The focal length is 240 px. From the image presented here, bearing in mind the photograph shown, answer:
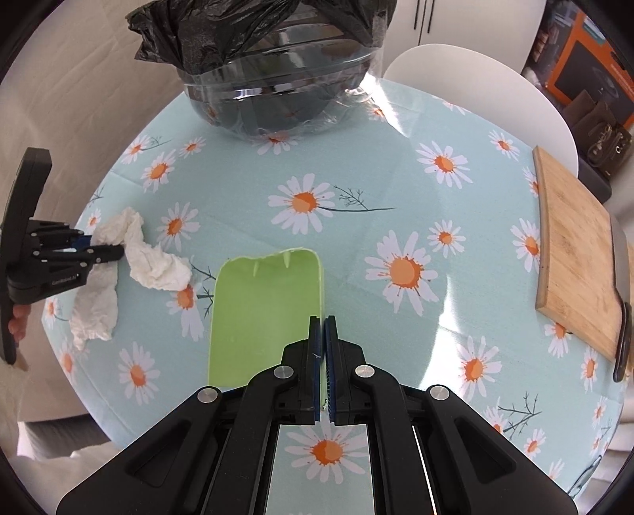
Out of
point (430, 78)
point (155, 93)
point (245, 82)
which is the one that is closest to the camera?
point (245, 82)

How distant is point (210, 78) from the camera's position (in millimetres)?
144

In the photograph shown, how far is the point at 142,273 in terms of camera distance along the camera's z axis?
7.27 inches

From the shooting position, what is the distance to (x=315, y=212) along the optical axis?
20.9 centimetres

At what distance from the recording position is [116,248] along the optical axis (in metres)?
0.191

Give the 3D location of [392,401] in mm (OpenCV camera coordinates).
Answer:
(23, 41, 62)

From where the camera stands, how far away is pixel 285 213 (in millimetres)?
211

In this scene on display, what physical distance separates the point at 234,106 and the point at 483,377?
1.046ft

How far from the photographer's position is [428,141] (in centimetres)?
23.2

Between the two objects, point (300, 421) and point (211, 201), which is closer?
point (300, 421)

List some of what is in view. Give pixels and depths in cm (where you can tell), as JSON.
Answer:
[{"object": "green dustpan", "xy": [266, 313], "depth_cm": 13.9}, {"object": "bag-lined clear bin", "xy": [277, 99]}, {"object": "daisy-print tabletop", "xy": [396, 190], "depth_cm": 21.2}]

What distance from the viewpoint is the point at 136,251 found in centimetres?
18.6

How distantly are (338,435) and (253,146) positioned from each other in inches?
11.37

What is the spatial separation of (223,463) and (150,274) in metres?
0.198

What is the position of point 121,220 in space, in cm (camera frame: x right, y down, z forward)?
(-20.7, -4.6, 19.4)

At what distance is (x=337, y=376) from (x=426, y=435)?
38 millimetres

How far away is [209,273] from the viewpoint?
0.647ft
